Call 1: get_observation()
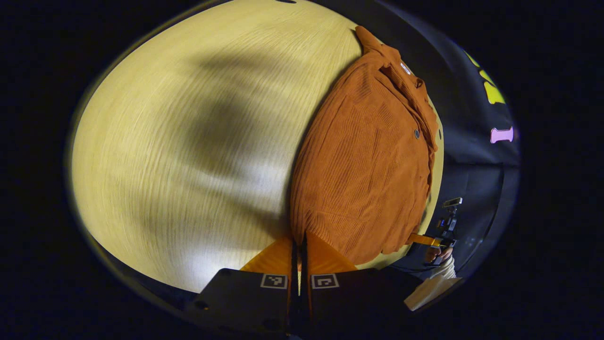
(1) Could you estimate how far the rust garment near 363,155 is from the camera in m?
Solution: About 0.17 m
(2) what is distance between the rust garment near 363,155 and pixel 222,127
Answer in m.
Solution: About 0.15 m
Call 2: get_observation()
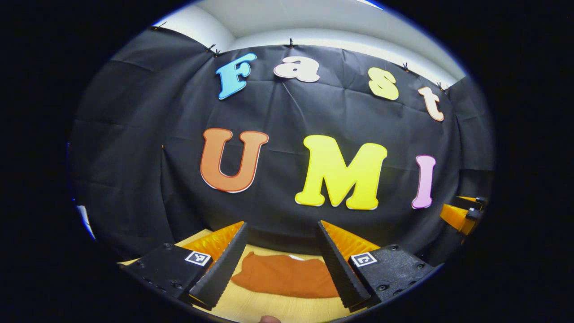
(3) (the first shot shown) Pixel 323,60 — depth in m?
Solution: About 0.13 m
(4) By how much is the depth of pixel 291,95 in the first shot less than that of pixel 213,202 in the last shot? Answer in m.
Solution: 0.56 m
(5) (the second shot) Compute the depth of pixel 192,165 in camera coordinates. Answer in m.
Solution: About 0.70 m
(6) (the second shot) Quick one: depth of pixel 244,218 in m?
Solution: About 0.66 m
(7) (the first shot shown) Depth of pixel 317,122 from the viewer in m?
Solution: About 0.13 m
